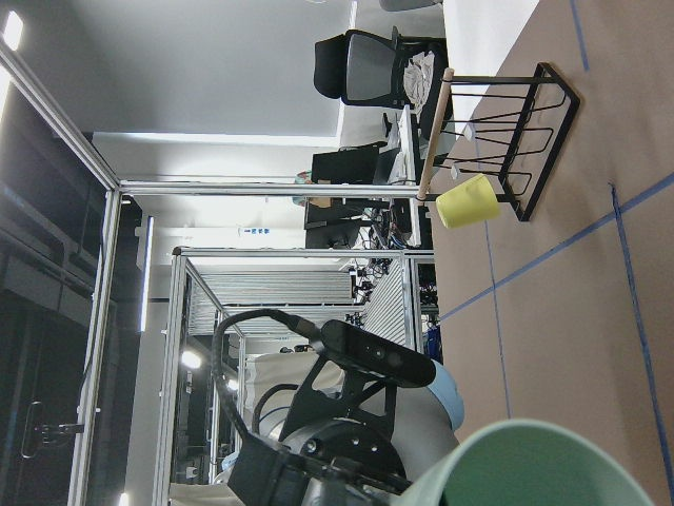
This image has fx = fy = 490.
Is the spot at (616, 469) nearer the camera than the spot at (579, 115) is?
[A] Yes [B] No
A
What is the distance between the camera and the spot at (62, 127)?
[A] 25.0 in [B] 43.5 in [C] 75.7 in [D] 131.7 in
B
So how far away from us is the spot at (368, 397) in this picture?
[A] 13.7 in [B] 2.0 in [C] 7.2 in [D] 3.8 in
A
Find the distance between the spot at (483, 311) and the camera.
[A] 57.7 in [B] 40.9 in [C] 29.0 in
B
